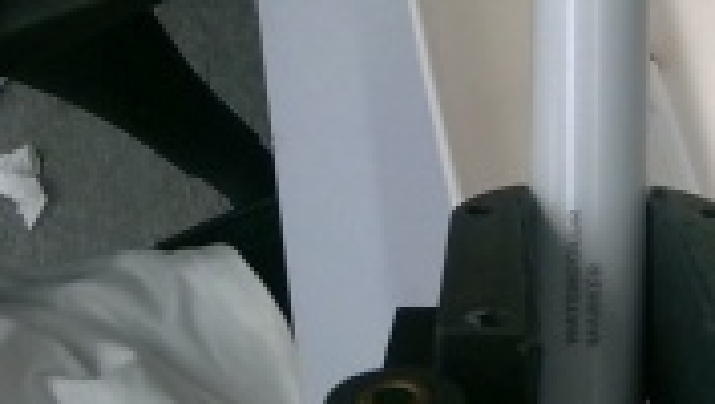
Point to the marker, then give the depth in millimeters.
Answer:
(587,14), 96 millimeters

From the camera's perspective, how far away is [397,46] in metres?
0.365

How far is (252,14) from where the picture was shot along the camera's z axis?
4.404 feet

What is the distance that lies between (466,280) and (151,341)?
41.0cm

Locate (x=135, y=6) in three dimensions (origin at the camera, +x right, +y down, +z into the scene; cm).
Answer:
(-9.8, -8.9, 41.6)

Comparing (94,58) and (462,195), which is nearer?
(462,195)

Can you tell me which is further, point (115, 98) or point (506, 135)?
point (115, 98)

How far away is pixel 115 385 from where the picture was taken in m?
0.419

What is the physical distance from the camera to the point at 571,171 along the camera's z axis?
3.71 inches

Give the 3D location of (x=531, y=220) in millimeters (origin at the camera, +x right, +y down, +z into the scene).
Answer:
(20, 2, 97)

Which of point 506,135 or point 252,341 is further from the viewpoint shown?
point 252,341

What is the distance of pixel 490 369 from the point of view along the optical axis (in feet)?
0.240

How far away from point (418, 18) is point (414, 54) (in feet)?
0.594

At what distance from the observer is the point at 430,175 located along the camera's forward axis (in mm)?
343

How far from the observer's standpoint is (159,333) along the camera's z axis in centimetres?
47.6

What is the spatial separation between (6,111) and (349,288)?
131.5cm

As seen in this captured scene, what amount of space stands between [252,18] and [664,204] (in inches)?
50.72

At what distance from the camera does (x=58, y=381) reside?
422mm
